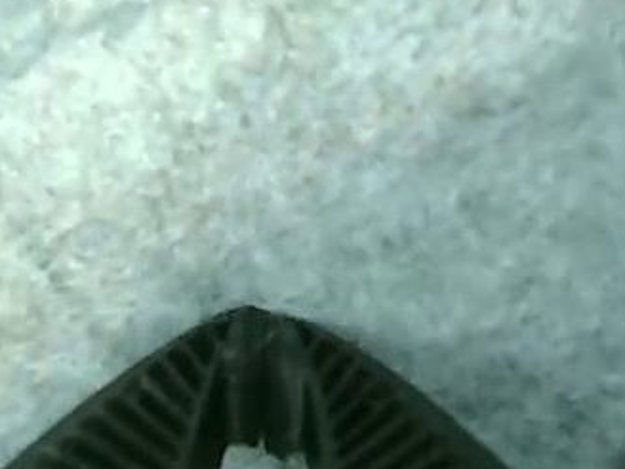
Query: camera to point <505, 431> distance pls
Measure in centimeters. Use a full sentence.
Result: Point <505, 431> is at a depth of 14.2 centimetres.
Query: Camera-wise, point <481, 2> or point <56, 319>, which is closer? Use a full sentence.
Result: Of the two, point <481, 2> and point <56, 319>, the one nearest the camera is point <481, 2>.
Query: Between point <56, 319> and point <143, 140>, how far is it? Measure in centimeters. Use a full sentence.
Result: The vector from point <143, 140> to point <56, 319> has a length of 3.4 centimetres.
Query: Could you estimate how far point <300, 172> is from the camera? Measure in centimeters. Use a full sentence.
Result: Seen from the camera, point <300, 172> lies at a depth of 12.7 centimetres.
